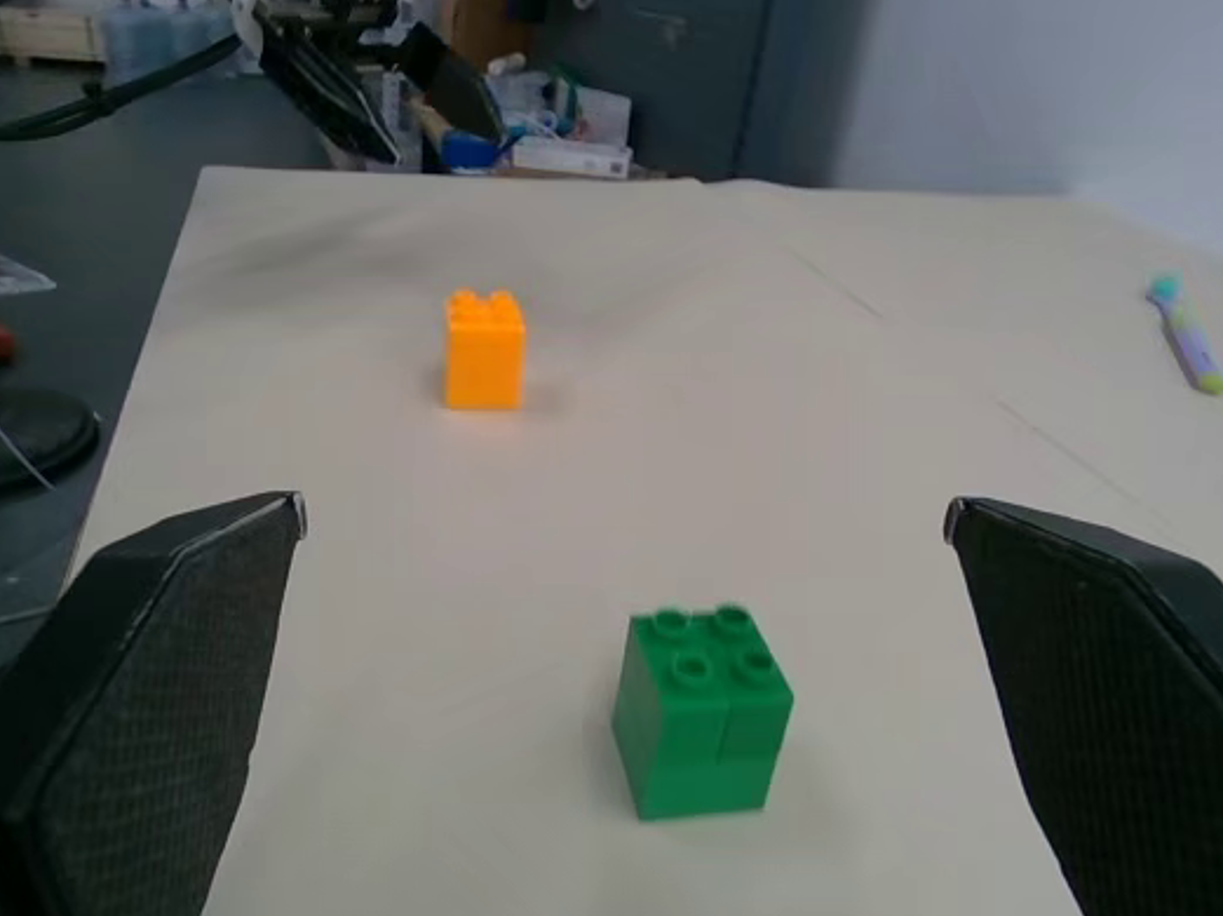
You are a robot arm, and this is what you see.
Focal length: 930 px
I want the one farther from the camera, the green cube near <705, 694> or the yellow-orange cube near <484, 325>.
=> The yellow-orange cube lies farther out.
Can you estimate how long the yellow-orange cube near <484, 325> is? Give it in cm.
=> It comes to about 4 centimetres.
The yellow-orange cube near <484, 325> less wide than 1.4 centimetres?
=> nope
